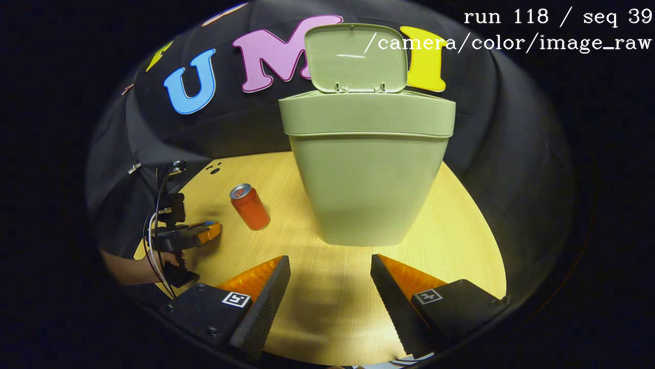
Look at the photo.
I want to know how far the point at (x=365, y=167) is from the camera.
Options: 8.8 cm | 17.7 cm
17.7 cm
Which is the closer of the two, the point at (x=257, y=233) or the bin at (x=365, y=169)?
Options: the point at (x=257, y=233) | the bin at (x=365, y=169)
the bin at (x=365, y=169)
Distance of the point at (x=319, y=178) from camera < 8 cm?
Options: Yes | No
No
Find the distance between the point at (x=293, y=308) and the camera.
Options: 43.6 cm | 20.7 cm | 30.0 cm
20.7 cm
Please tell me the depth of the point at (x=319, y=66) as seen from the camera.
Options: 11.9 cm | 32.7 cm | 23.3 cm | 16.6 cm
23.3 cm
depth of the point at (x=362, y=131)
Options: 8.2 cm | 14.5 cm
14.5 cm
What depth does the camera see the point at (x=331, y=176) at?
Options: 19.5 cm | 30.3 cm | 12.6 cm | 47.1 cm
19.5 cm
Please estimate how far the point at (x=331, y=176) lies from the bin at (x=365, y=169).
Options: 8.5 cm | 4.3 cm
4.3 cm
